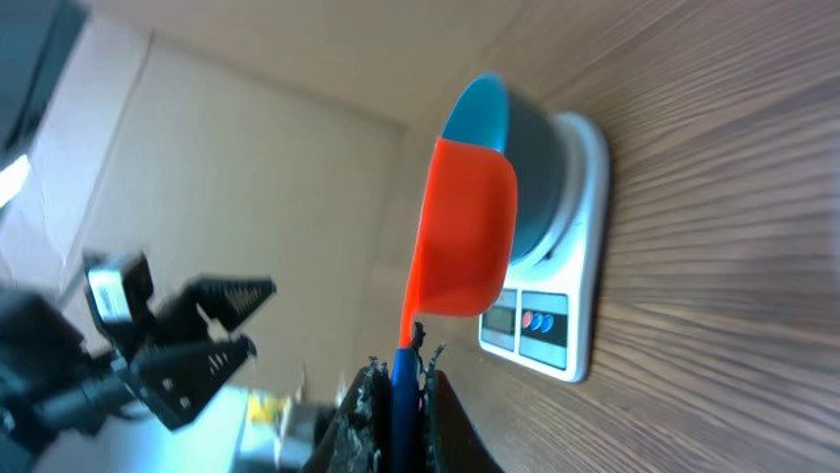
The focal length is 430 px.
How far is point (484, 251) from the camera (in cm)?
12.8
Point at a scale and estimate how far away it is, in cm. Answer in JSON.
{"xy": [534, 326], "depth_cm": 35.1}
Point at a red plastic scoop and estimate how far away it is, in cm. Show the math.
Position in the image: (467, 216)
Endpoints: (450, 314), (482, 147)
Size in pixels = √((482 − 450)² + (314 − 147)²) = 170 px
True size ≈ 5.4 cm
Distance = focal length × true size / size in pixels = 430 × 5.4 / 170 = 13.7 cm
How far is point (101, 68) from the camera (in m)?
0.968
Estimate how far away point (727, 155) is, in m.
0.244
